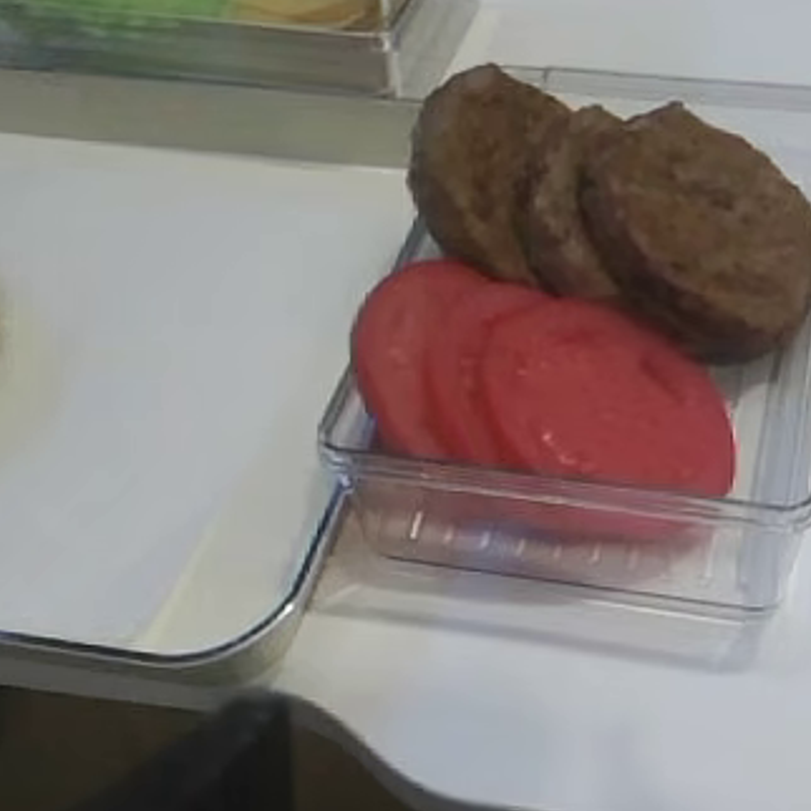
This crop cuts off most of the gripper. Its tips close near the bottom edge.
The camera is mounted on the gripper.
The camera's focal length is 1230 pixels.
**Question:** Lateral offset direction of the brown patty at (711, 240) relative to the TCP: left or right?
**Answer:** Right.

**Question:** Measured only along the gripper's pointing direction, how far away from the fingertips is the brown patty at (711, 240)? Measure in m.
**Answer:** 0.293 m.

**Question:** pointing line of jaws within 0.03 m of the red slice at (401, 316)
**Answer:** Nope.

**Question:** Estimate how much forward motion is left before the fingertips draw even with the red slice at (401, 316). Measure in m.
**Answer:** 0.243 m.

